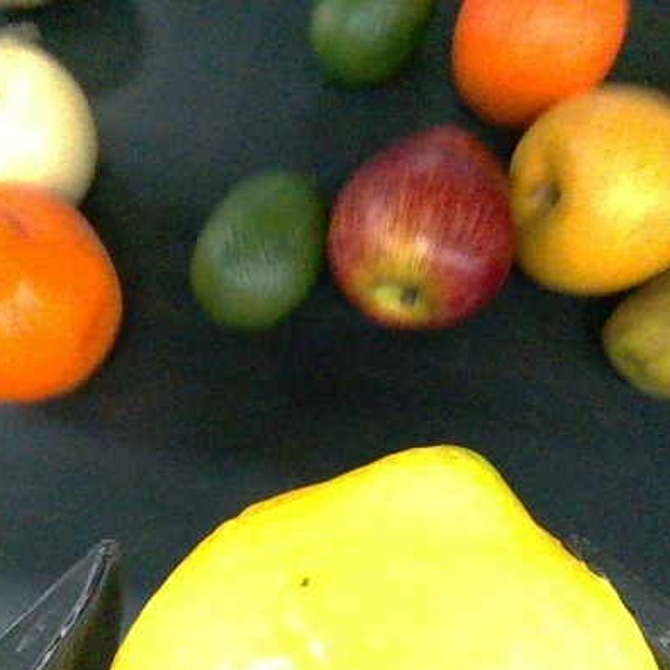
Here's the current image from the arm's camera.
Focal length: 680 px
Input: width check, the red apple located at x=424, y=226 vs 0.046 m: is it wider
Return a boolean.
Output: true
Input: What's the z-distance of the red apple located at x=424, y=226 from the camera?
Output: 281 mm
